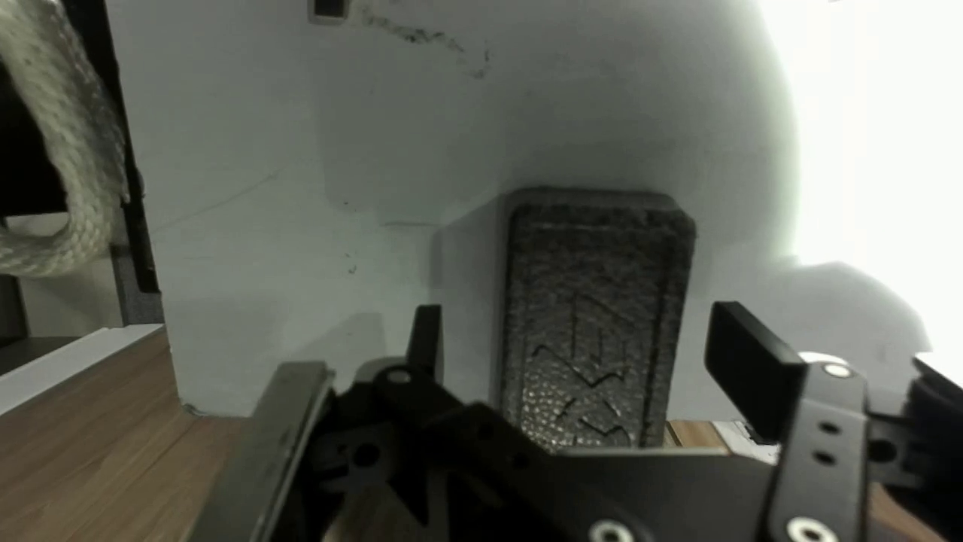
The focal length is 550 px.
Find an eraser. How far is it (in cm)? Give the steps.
Position in the image: (595, 301)
Opposite edges: (502, 311), (680, 329)
Span in the image = √((680 − 502)² + (329 − 311)²) = 179 px
Actual span ≈ 5.2 cm
Distance from the camera = focal length × actual span ÷ span in the image = 550 × 5.2 ÷ 179 = 16.0 cm
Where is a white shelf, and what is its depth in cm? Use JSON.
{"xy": [241, 218], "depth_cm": 18.5}
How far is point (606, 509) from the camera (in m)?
0.074
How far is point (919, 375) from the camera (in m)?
0.177
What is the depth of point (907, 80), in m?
0.159
